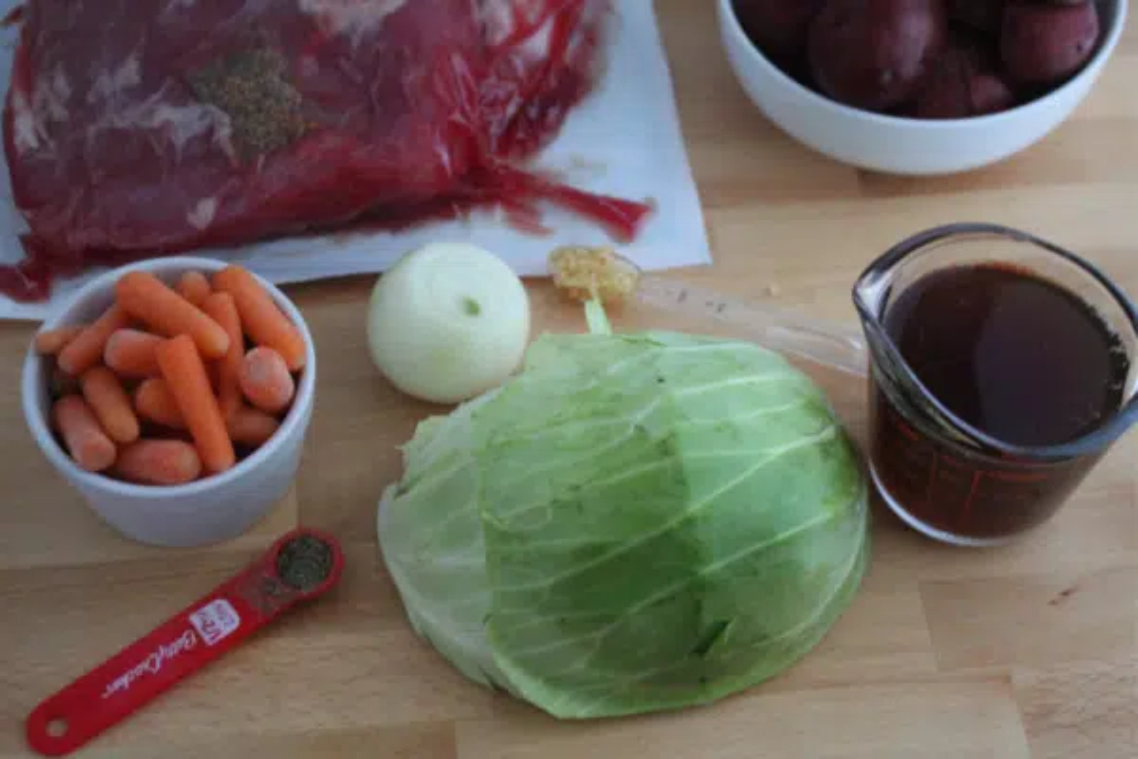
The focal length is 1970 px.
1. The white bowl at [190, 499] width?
Best guess: 4.4in.
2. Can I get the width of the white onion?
2.7in, roughly.
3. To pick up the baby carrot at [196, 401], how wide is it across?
Best guess: 0.5in.
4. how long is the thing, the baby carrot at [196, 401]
around 2.1in
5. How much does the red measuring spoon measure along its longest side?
Around 5.5in long.
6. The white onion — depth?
About 31.3in.
